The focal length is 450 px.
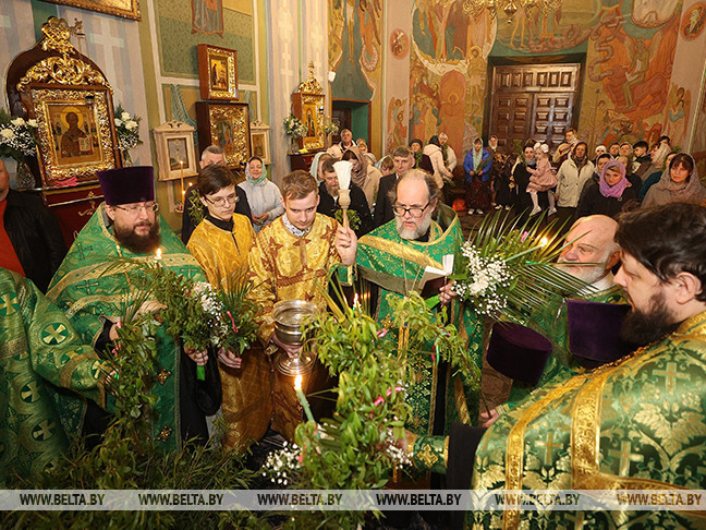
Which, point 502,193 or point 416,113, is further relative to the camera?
point 416,113

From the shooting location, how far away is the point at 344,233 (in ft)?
9.54

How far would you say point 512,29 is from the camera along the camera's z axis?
1613 cm

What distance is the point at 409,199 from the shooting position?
3.06 metres

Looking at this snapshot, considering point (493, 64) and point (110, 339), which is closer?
point (110, 339)

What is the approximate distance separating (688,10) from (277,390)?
16.8m

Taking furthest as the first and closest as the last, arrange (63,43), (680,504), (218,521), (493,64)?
(493,64), (63,43), (218,521), (680,504)

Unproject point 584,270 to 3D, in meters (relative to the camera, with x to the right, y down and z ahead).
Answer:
(1.32, 0.03, 2.54)

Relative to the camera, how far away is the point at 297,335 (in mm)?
2534

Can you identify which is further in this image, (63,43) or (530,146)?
(530,146)

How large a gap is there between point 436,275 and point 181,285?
59.7 inches

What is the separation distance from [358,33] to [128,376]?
15.2m

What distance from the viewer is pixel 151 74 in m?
7.52

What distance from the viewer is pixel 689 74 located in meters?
13.3

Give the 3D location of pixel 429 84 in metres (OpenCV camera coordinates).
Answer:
(2.97, -6.96, 17.30)

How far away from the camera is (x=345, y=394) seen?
1164 millimetres

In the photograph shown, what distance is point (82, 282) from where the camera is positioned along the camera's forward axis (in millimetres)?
2765

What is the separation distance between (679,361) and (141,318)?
207 centimetres

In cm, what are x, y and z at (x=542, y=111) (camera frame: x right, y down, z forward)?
(696, -563, 1641)

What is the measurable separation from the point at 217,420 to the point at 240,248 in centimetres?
148

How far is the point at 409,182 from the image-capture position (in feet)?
10.1

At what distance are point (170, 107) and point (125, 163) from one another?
1.59m

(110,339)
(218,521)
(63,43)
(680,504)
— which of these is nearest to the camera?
(680,504)
